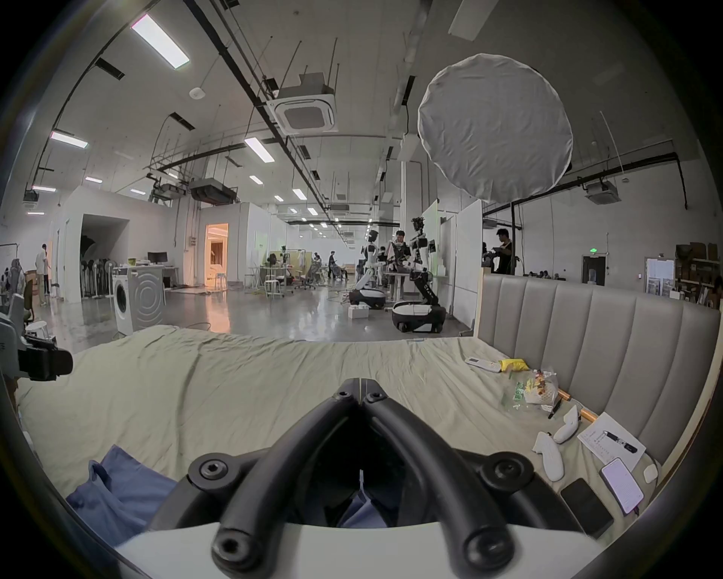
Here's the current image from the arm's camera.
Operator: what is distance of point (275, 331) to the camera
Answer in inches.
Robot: 108.2
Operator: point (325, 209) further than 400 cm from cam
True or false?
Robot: True
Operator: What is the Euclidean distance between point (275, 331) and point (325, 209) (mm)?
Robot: 5872
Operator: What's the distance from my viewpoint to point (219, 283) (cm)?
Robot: 592.4
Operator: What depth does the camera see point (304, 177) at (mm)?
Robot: 5876
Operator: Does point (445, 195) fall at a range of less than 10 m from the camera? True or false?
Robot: True
